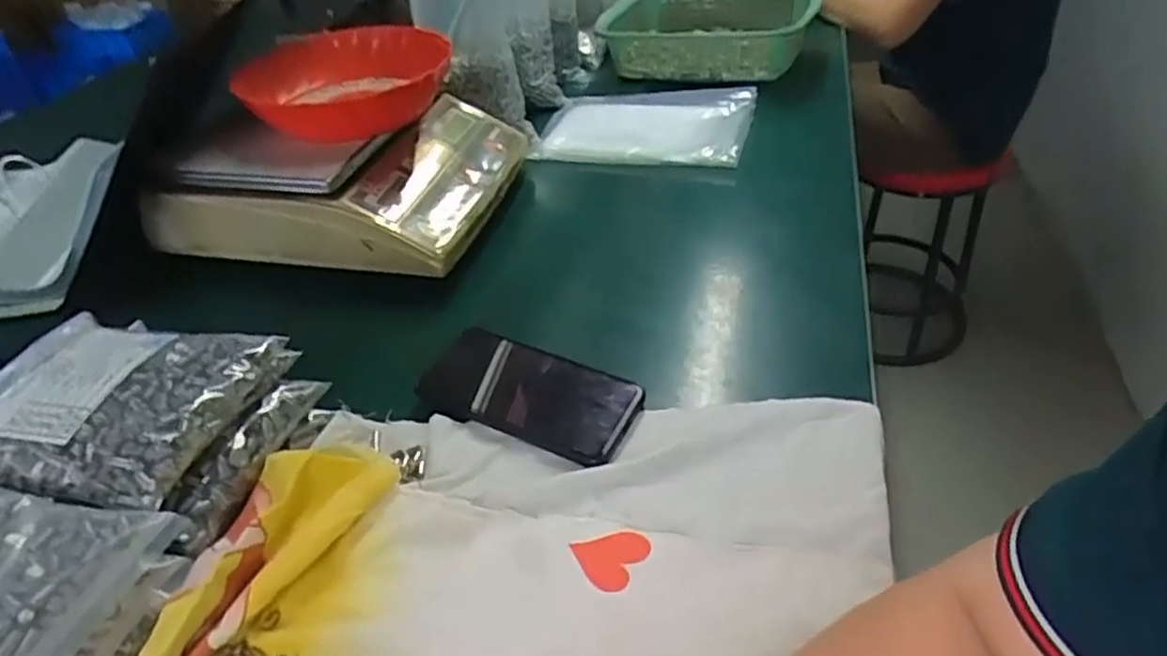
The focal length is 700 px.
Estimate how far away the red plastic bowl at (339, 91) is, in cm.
70.1
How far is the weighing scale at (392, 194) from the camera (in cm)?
74.0
